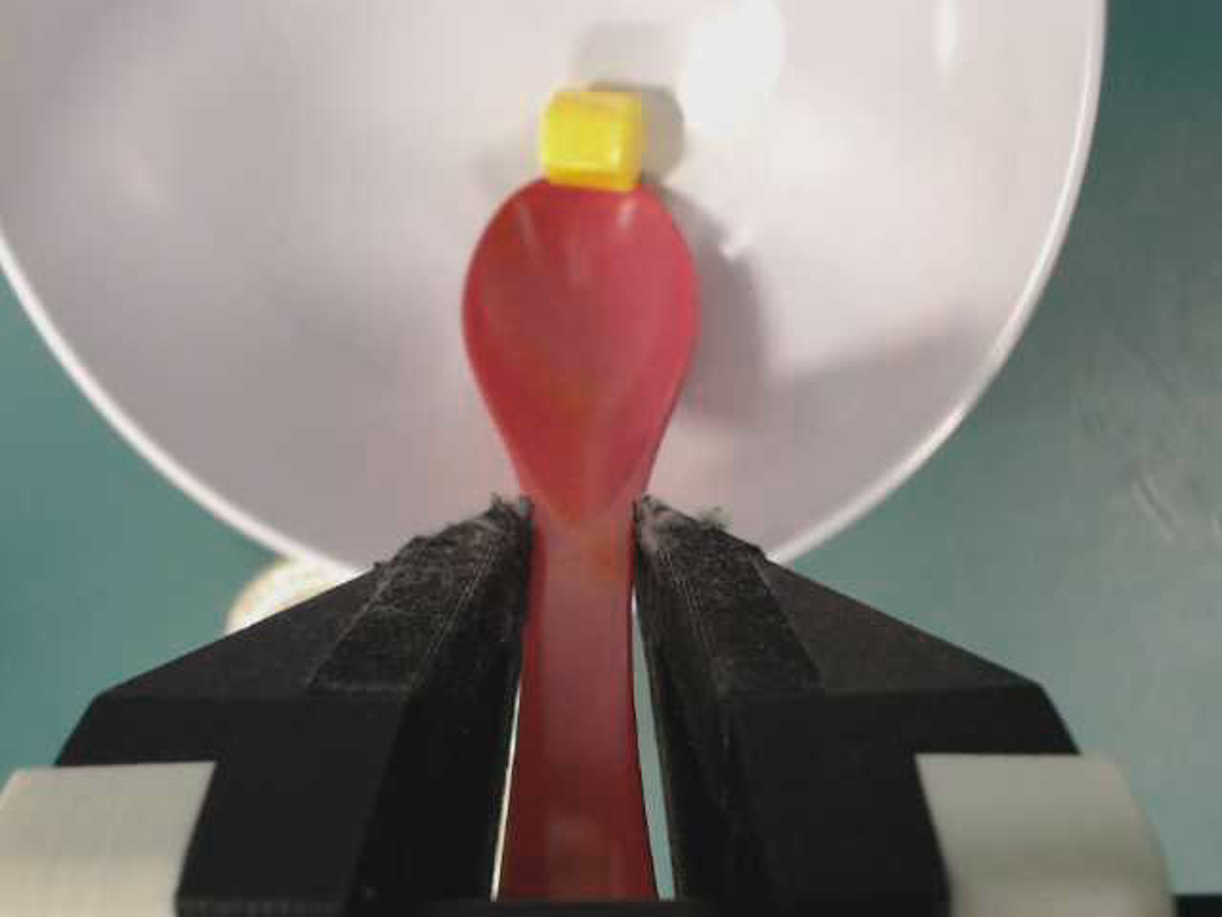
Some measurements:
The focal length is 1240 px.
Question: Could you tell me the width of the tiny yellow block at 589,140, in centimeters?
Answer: 1.7 centimeters

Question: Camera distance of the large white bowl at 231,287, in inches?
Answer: 7.9 inches

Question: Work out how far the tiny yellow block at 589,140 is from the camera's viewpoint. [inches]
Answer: 7.8 inches

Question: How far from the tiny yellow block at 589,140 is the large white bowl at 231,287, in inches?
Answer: 2.5 inches

